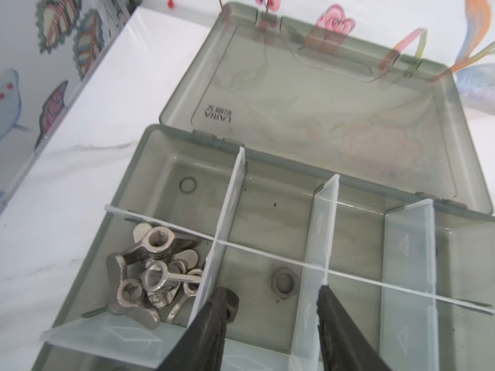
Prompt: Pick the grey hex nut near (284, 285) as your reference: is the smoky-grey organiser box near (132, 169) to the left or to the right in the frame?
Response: left

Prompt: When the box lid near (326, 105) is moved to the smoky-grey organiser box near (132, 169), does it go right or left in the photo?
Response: left

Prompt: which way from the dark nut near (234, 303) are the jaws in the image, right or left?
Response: right

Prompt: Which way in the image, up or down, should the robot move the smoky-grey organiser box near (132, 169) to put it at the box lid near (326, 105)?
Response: up

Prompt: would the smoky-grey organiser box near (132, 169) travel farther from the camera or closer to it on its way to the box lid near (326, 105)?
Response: farther

